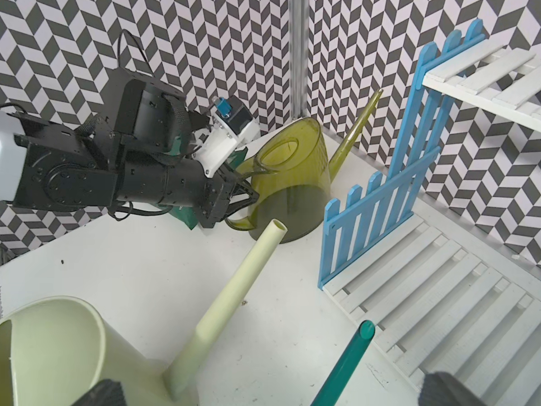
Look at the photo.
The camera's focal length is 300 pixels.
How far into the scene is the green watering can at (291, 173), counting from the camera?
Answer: 0.473 m
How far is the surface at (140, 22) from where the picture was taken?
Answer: 0.518 m
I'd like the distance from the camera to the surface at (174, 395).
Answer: 0.293 m
